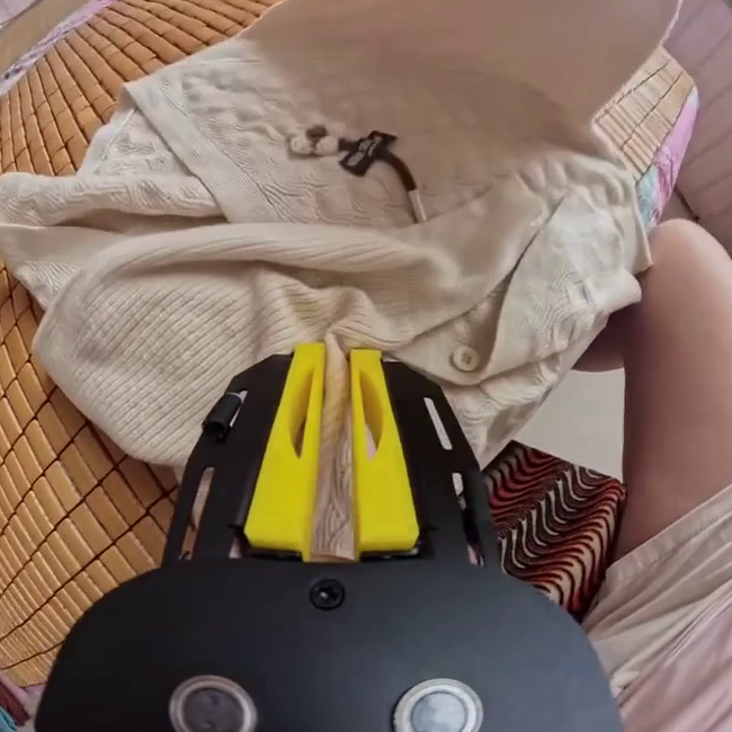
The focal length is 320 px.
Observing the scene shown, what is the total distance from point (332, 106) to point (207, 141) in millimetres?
115

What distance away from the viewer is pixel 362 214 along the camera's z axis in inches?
8.44

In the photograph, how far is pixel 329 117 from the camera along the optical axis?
223mm

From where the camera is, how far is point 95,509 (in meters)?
0.19

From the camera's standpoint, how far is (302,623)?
43mm

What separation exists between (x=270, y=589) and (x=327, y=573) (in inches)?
0.41

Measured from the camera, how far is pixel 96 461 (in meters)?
0.20

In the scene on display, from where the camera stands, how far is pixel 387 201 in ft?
0.71

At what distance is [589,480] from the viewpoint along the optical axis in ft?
1.01

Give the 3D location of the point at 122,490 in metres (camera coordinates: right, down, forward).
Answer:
(-0.192, 0.104, 0.197)

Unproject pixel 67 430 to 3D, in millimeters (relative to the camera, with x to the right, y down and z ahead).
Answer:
(-254, 61, 193)

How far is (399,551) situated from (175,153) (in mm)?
315

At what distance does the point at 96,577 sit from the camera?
0.18 metres

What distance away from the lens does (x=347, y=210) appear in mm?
214

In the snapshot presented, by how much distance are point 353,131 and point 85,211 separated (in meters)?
0.23

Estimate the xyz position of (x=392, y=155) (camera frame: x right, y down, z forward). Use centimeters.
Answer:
(2.4, -16.8, 22.1)

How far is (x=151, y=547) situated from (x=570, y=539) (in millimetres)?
400

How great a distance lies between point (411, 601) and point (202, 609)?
0.04 m
